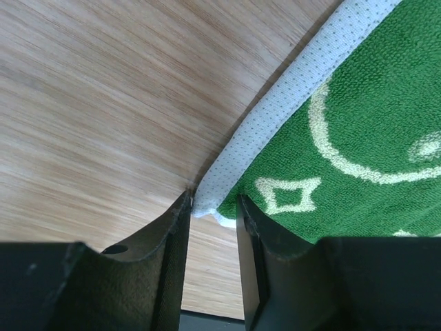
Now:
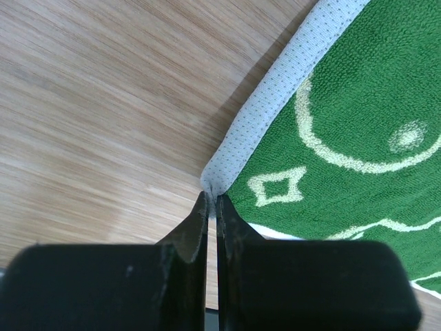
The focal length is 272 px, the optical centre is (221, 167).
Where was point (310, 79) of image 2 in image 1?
[328, 84]
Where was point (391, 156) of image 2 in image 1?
[408, 166]
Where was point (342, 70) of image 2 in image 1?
[364, 76]
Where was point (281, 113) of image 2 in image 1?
[293, 116]
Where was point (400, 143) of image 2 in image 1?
[419, 153]
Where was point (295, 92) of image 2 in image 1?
[310, 96]
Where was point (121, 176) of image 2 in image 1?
[118, 182]
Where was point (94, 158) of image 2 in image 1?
[89, 163]
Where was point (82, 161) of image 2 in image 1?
[75, 166]
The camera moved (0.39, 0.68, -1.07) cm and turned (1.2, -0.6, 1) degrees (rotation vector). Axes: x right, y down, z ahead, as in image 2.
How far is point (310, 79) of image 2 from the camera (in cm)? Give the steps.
Same point in image 1: (328, 84)
Lens distortion: small
With the camera's turn undone = (328, 84) rotated by (-1.2, 0.6, -1) degrees = (329, 88)
Parallax in x = 329 − 310 = 19 px
Pixels from centre = 329 − 221 = 108 px
Depth = (focal length × move right − pixels from centre × move ahead) ÷ parallax = (272 × 0.39 − 108 × (-1.07)) ÷ 19 = (106.08 − (-115.56)) ÷ 19 = 221.64 ÷ 19 = 11.7 cm
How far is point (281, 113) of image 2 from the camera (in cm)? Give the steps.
Same point in image 1: (293, 116)
Lens distortion: small
With the camera's turn undone = (293, 116) rotated by (-1.2, 0.6, -1) degrees = (295, 120)
Parallax in x = 295 − 281 = 14 px
Pixels from centre = 295 − 221 = 74 px
Depth = (focal length × move right − pixels from centre × move ahead) ÷ parallax = (272 × 0.39 − 74 × (-1.07)) ÷ 14 = (106.08 − (-79.18)) ÷ 14 = 185.26 ÷ 14 = 13.2 cm
